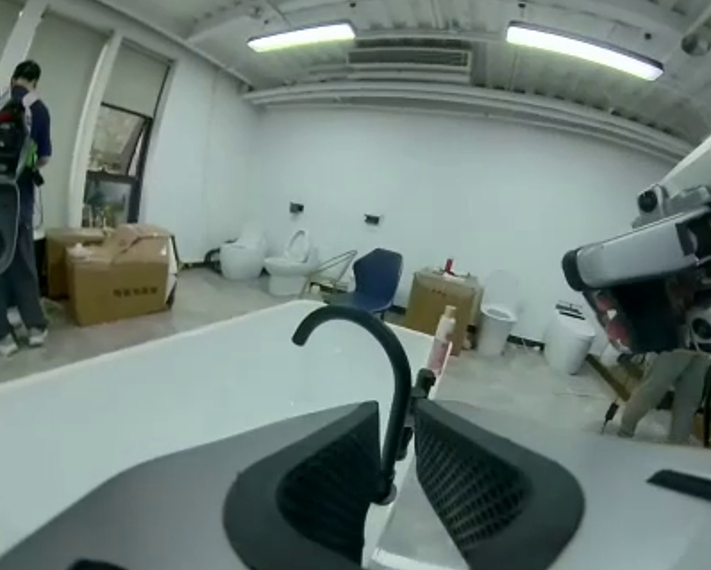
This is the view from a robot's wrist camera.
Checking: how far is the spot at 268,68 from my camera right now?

296.8 cm

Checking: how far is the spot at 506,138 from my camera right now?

245.1 cm

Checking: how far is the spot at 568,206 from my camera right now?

227.4 cm

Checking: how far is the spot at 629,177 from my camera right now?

191.3 cm

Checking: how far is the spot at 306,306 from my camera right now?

130.6 cm

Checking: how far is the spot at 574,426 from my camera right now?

126.1 cm

